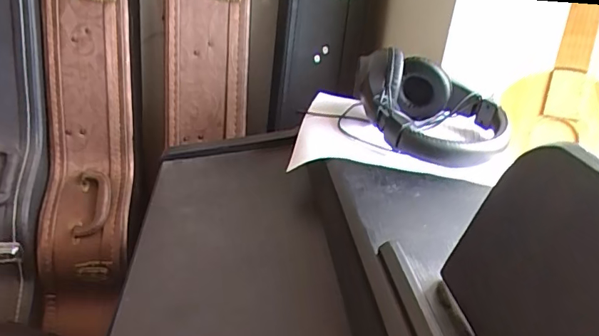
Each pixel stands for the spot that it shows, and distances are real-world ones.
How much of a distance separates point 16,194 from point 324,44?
2.167 feet

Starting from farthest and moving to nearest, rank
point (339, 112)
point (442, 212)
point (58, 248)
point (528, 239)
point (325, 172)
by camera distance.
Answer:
point (58, 248) > point (339, 112) > point (325, 172) > point (442, 212) > point (528, 239)

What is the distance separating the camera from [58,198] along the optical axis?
0.941 m

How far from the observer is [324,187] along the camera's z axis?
528 millimetres

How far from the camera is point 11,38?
36.18 inches

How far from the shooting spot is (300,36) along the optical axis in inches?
41.94

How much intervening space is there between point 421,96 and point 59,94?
0.698 meters

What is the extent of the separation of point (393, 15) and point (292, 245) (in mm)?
765

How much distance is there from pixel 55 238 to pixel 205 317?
62.1 centimetres

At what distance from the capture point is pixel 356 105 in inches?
27.04

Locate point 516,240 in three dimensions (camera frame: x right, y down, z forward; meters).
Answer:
(0.154, 0.051, 0.343)

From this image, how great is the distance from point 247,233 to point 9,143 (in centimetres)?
63.1

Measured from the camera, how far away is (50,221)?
91.5 cm

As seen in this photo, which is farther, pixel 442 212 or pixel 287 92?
pixel 287 92

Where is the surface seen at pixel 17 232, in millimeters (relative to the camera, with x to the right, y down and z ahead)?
(-499, 114, 859)

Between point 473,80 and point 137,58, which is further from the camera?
point 137,58

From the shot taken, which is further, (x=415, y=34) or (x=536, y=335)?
(x=415, y=34)

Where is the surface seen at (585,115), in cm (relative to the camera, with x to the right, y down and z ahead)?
(35.8, -6.5, 60.6)

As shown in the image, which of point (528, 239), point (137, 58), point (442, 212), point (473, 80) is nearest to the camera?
point (528, 239)

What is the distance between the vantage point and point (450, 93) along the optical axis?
0.628 metres

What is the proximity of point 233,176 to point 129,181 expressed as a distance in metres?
0.426

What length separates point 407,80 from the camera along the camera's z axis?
62.7 centimetres

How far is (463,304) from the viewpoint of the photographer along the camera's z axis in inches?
13.96
